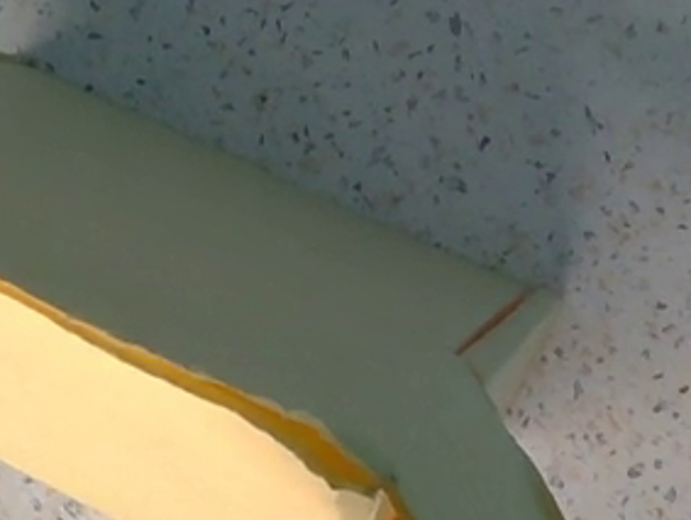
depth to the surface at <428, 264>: 22 centimetres.
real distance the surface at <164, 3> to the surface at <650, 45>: 12 centimetres.
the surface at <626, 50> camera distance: 22 centimetres.
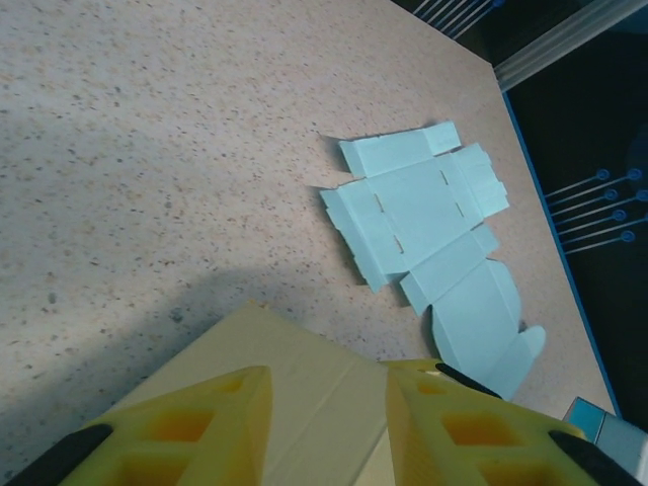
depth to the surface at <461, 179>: 51 centimetres.
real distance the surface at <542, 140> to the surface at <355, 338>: 62 centimetres.
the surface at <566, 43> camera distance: 68 centimetres.
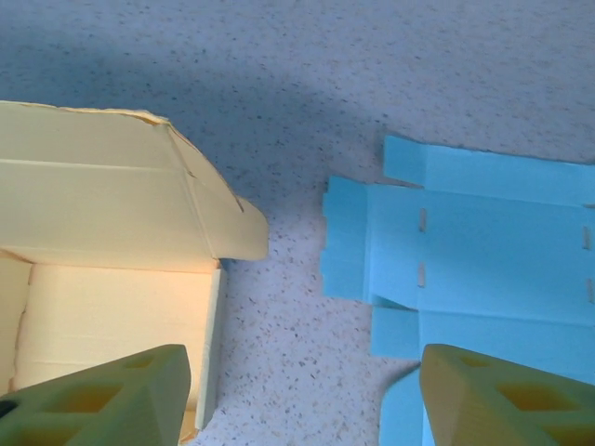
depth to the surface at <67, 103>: 30 centimetres.
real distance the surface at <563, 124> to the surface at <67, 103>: 44 centimetres.
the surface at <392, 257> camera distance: 29 centimetres.
